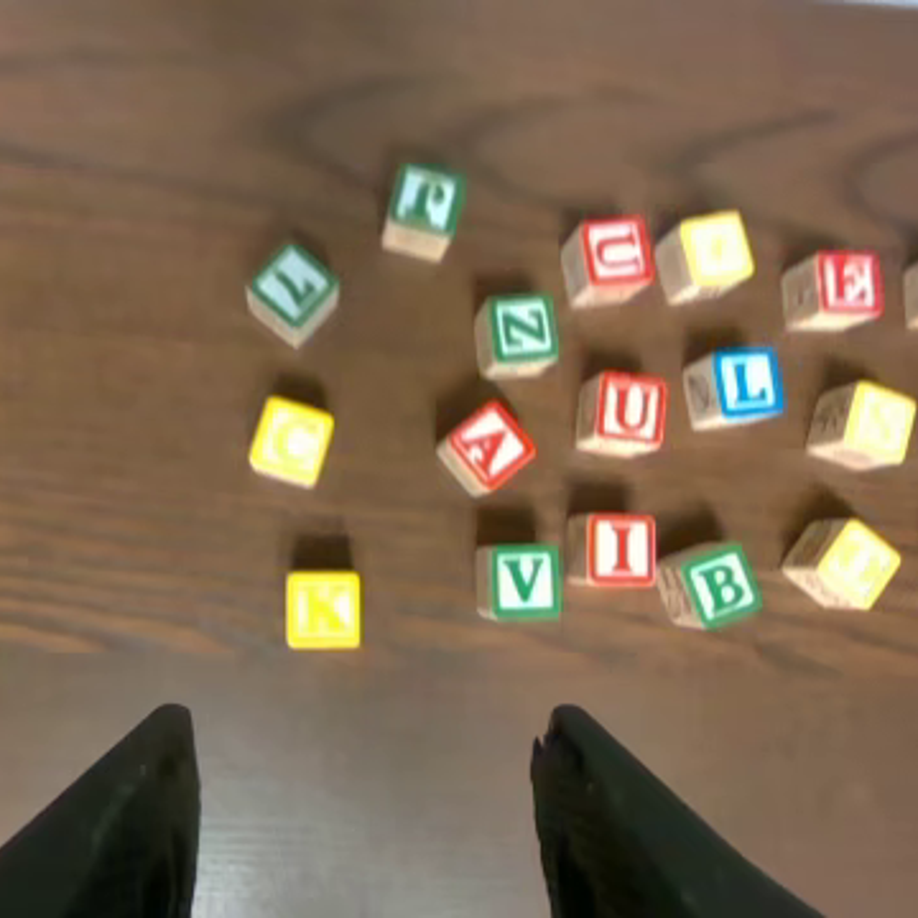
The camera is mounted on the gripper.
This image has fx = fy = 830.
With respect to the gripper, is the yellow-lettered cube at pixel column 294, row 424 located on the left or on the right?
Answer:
left
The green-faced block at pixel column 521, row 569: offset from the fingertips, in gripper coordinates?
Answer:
right: 6.9 cm, then down: 12.4 cm, then forward: 22.6 cm
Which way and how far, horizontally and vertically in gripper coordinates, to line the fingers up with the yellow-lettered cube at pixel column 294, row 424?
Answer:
left: 2.8 cm, then down: 6.9 cm
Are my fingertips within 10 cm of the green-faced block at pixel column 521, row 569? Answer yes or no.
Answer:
no
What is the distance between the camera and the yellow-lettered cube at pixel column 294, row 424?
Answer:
35.3 cm
